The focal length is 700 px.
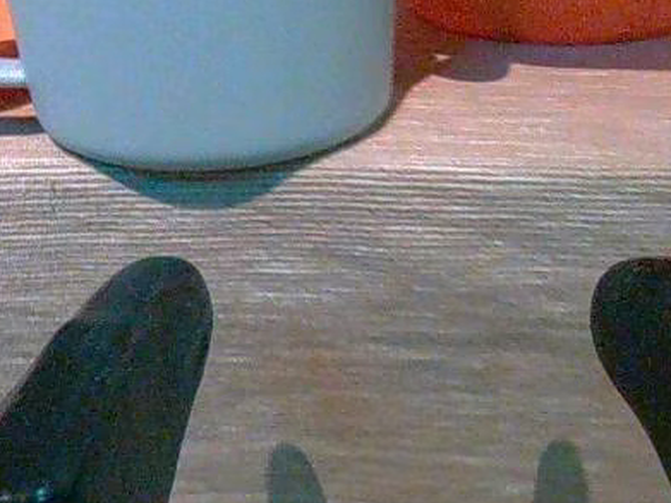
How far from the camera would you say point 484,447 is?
6.25 inches

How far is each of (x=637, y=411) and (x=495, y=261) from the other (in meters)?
0.042

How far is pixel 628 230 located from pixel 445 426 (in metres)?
0.060

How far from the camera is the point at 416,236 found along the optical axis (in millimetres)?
128

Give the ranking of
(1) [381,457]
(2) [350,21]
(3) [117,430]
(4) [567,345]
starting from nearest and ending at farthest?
(3) [117,430]
(2) [350,21]
(4) [567,345]
(1) [381,457]

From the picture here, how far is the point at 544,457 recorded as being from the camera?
0.160m

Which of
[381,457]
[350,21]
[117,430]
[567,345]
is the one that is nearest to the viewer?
[117,430]

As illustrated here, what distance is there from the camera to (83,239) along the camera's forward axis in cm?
13.1

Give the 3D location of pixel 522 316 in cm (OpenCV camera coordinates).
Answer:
(3.7, 1.3, 13.6)

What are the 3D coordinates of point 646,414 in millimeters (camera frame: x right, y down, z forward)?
(42, 22, 92)

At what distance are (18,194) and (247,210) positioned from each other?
42 millimetres

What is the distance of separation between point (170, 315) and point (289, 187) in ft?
0.151

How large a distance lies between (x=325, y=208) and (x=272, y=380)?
0.044 meters

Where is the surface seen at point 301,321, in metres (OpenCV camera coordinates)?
(-0.007, 0.014, 0.140)

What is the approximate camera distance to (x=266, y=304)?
0.138m

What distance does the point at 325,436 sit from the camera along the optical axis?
0.160 meters

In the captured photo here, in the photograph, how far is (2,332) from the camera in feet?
0.475

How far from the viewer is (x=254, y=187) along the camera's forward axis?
0.125 meters

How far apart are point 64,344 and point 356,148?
0.070 metres

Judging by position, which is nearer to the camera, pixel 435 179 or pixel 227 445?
pixel 435 179

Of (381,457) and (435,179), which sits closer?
(435,179)

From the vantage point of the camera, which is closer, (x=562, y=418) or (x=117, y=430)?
(x=117, y=430)

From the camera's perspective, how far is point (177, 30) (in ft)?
0.353
